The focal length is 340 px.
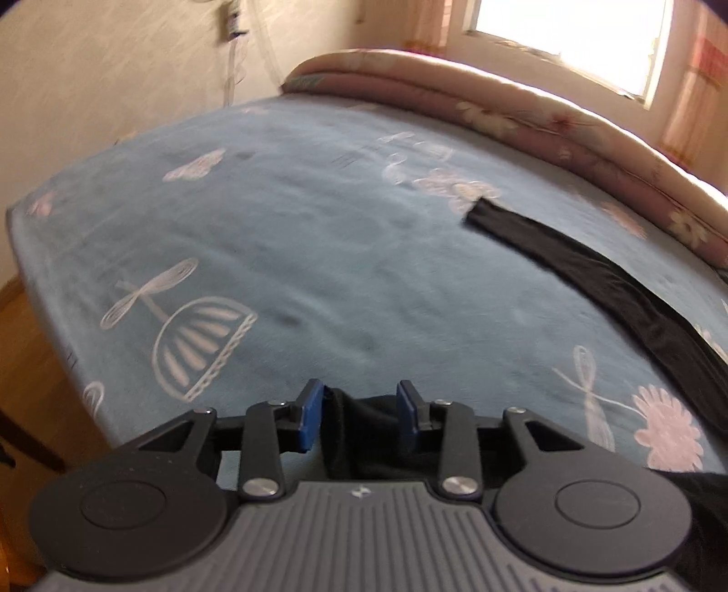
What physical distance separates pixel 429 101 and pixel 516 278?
2.559 ft

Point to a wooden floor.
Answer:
(27,355)

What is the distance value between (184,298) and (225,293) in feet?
0.140

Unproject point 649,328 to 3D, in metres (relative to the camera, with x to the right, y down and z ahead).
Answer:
(0.418, 0.028, 0.357)

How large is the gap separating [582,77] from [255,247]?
249.0 centimetres

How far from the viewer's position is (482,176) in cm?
59.5

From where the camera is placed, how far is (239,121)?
691 millimetres

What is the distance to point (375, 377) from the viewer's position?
265 mm

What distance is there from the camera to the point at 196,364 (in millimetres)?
255

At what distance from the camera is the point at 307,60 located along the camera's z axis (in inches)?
40.04

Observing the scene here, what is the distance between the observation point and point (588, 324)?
1.112 feet

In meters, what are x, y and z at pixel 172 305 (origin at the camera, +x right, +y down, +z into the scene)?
(-0.181, -0.002, 0.292)

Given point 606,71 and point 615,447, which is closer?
point 615,447

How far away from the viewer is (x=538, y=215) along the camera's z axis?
0.520 meters

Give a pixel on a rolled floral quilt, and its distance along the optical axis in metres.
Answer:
[523,118], 0.800 metres

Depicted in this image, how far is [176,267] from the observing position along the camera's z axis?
1.073 feet

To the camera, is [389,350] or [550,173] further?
[550,173]

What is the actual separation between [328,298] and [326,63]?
109.5 centimetres

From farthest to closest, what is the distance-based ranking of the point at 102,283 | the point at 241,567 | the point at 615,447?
the point at 102,283, the point at 615,447, the point at 241,567

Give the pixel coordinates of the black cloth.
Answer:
(364, 431)

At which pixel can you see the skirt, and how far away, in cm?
(605,281), 40.7 cm
